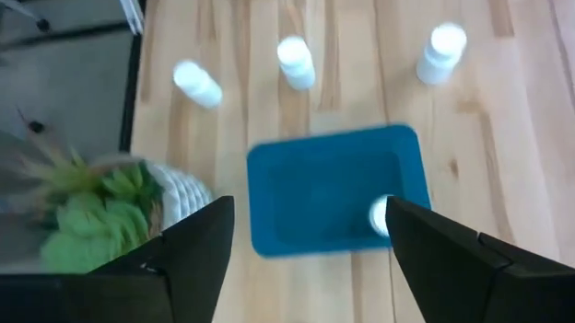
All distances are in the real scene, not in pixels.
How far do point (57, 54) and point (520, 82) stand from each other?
219.5 cm

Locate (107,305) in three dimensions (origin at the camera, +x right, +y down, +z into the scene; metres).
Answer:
(-0.025, 0.020, 0.042)

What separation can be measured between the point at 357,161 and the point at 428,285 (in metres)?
0.307

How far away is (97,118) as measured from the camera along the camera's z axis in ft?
5.119

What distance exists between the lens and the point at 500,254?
64mm

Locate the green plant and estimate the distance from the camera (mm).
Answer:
(83,213), 257 mm

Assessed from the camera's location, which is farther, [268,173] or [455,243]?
[268,173]

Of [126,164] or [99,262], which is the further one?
[126,164]

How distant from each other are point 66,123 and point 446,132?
6.090 feet

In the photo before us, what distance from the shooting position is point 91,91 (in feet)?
5.306

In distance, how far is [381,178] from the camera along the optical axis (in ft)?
1.216

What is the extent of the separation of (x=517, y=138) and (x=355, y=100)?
0.196 meters

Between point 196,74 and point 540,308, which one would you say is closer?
point 540,308

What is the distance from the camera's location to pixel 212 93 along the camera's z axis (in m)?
0.414

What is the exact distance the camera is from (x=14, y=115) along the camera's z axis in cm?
168.6

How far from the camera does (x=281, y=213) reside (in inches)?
15.25

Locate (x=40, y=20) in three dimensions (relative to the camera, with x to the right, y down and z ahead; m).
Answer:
(-1.509, -0.860, 1.815)

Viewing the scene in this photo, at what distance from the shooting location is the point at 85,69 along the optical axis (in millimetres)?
1666
